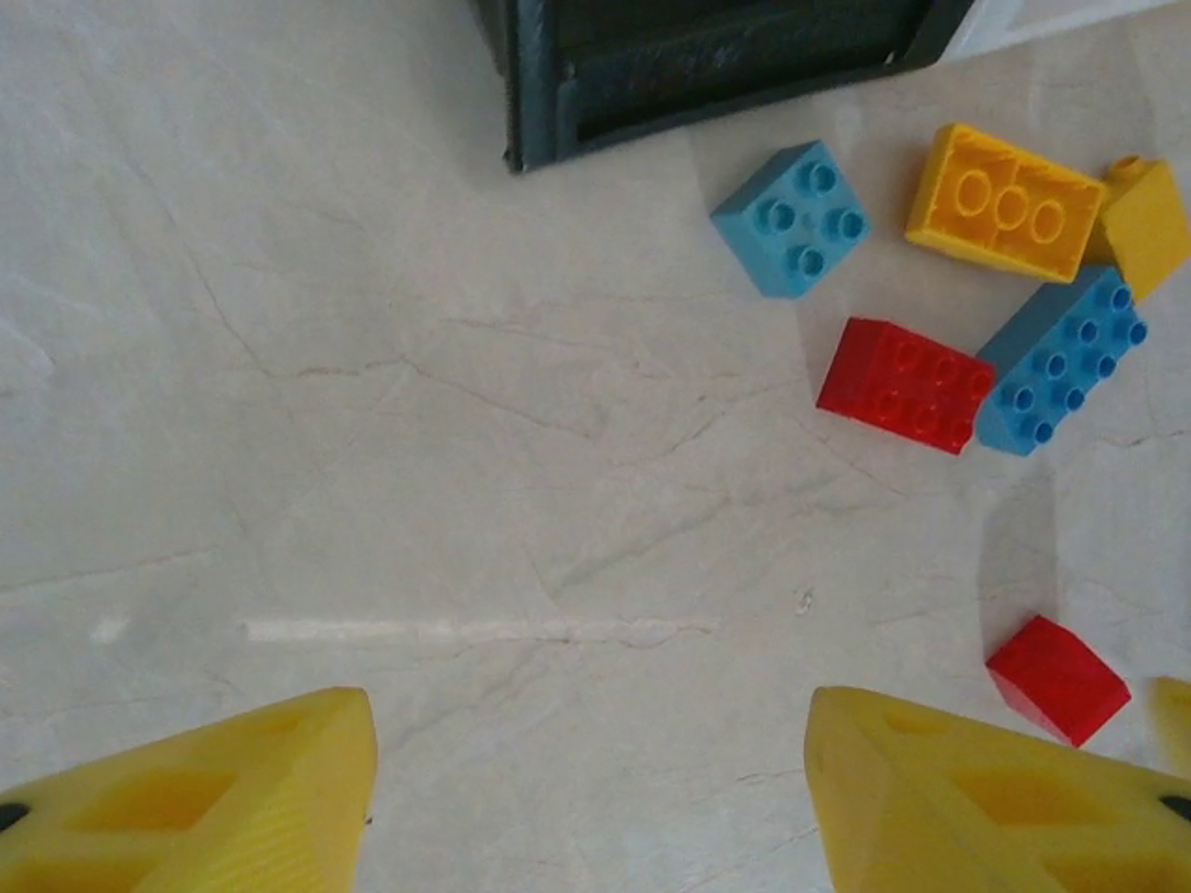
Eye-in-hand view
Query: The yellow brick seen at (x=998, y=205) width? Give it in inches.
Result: Approximately 1.3 in
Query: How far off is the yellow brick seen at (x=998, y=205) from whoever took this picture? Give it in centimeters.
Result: Approximately 22.9 cm
